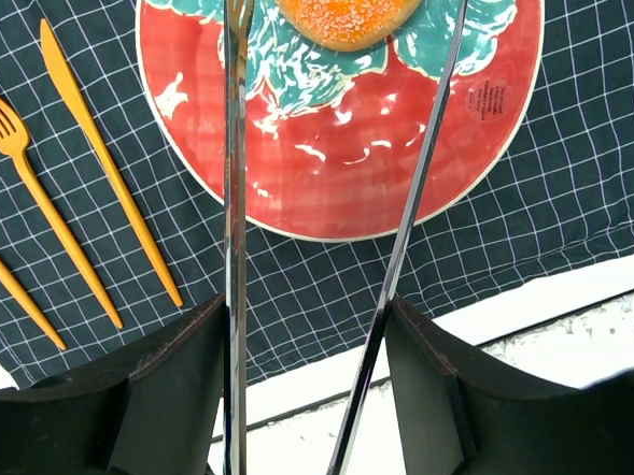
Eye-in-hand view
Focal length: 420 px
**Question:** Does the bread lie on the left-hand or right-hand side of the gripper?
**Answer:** right

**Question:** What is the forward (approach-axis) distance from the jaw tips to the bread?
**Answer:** 0.137 metres

